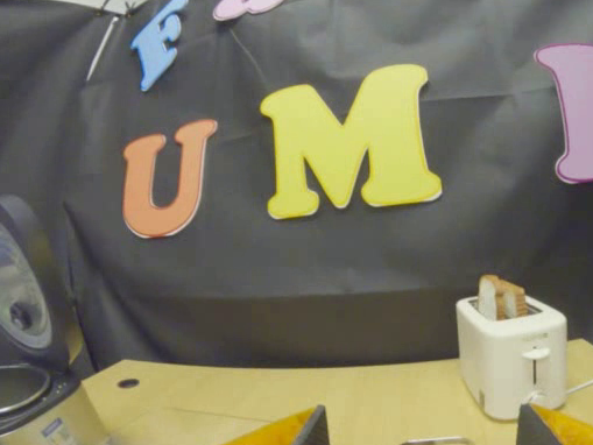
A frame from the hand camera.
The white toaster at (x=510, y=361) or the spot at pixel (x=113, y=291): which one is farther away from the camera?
The spot at pixel (x=113, y=291)
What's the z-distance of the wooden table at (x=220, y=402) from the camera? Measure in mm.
626 mm
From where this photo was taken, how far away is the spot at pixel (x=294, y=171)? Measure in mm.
774 mm
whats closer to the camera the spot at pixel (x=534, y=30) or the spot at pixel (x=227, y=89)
The spot at pixel (x=534, y=30)
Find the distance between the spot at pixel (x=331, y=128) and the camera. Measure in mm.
742 mm
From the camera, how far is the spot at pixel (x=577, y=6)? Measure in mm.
503 mm
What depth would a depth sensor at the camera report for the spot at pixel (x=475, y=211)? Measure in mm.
608 mm
